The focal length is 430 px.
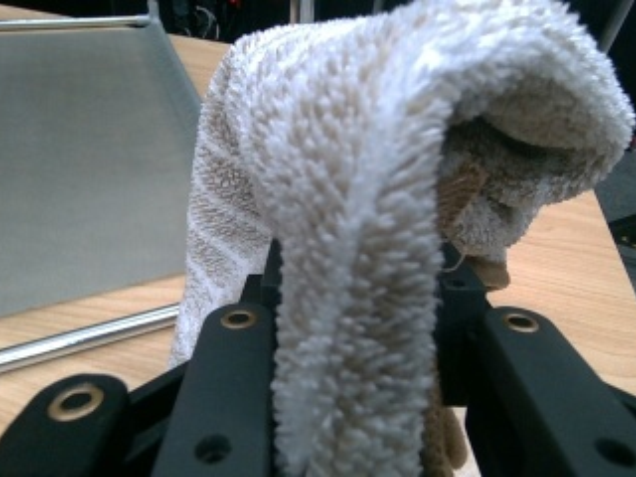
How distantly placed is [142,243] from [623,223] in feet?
4.150

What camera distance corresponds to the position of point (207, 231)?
0.120 metres

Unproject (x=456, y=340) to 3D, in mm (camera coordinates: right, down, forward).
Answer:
(26, 19, 80)

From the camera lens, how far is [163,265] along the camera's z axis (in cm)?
24.0

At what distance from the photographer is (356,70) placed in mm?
61

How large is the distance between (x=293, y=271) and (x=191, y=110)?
353mm

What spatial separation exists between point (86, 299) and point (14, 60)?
0.348 metres

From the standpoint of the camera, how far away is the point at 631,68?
5.030 feet

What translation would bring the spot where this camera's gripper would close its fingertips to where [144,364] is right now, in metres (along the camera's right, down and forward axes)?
(-0.088, 0.048, 0.082)

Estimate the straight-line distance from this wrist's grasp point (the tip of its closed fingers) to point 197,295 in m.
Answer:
0.047

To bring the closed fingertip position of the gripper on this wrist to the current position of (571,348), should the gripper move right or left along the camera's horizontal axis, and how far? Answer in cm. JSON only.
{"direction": "right", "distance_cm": 3.1}

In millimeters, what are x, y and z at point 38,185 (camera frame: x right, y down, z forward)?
(-185, -35, 284)

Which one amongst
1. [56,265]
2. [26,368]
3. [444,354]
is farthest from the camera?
[56,265]

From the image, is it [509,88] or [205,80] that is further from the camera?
[205,80]

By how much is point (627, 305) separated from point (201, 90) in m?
0.378

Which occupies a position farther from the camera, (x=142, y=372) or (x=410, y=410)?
(x=142, y=372)

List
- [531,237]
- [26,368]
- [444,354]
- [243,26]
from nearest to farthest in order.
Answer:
[444,354]
[26,368]
[531,237]
[243,26]

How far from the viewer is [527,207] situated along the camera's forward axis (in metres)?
0.096

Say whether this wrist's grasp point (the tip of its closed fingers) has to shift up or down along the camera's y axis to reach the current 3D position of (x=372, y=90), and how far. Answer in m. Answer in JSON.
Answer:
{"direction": "up", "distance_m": 0.029}

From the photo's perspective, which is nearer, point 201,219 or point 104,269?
point 201,219

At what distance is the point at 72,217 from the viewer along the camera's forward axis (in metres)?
0.262

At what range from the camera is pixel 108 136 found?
33.5 centimetres

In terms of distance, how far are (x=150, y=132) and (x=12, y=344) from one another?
0.201 meters

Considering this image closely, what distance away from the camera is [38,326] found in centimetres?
20.4

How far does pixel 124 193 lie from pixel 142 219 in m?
0.031

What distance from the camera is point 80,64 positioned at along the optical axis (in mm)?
432

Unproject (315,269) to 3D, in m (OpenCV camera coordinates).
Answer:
(0.000, 0.004, 0.059)
